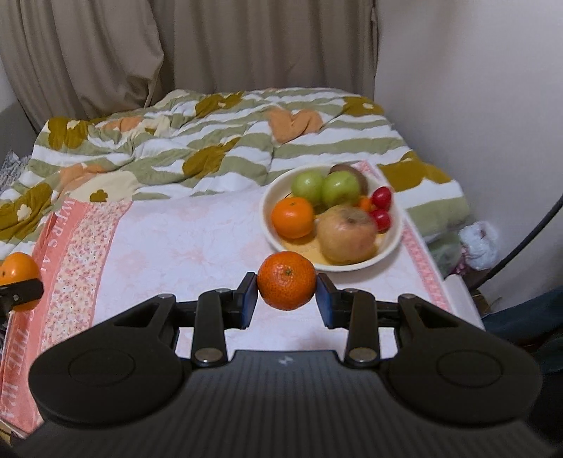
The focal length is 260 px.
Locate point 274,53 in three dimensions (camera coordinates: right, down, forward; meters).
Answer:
(-0.049, -0.866, 1.200)

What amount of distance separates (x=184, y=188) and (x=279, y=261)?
2.255 feet

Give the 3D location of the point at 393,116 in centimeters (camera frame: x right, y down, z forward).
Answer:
(53.8, -49.5, 114.9)

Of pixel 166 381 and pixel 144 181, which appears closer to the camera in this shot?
pixel 166 381

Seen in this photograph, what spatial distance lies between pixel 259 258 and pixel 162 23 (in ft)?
4.262

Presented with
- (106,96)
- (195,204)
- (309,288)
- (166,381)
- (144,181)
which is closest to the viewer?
(166,381)

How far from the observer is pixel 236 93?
47.64 inches

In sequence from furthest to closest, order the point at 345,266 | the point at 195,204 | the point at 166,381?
the point at 195,204
the point at 345,266
the point at 166,381

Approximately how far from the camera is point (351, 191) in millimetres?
330

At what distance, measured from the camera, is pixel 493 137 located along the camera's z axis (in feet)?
1.892

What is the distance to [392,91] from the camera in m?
1.100

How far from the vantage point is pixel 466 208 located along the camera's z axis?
1.756 feet

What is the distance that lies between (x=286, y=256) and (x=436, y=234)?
546 millimetres

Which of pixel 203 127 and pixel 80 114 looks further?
pixel 80 114

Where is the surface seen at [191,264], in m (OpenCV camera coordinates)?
(-0.125, 0.064, 0.337)

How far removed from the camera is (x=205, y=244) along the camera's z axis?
0.359 meters

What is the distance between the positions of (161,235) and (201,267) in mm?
97

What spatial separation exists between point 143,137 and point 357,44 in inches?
46.45

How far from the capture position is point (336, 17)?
1073mm

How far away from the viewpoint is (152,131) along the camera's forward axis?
96.7 cm

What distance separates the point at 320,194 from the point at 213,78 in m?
1.260

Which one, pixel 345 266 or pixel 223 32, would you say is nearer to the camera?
pixel 345 266

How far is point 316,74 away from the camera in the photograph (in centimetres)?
133.8
